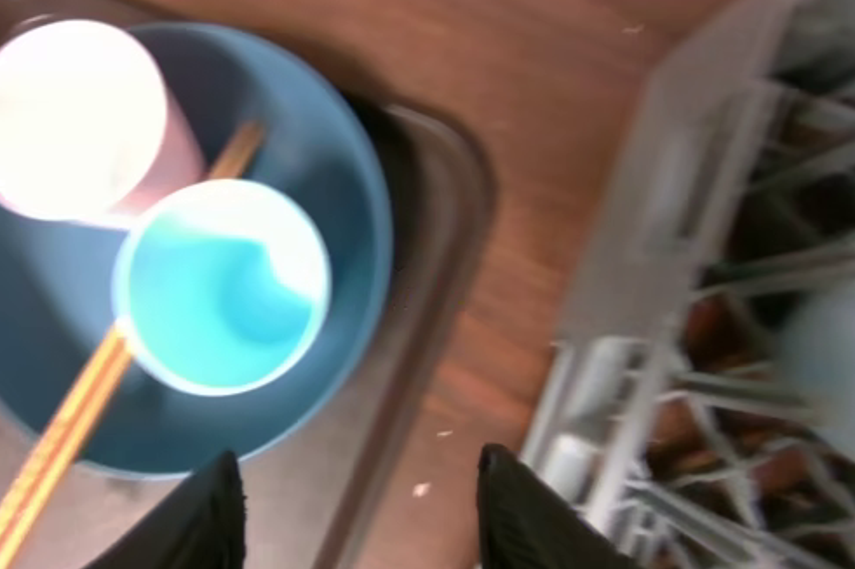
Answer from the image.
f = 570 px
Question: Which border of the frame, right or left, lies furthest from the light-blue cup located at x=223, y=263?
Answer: right

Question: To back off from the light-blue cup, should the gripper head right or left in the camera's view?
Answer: right

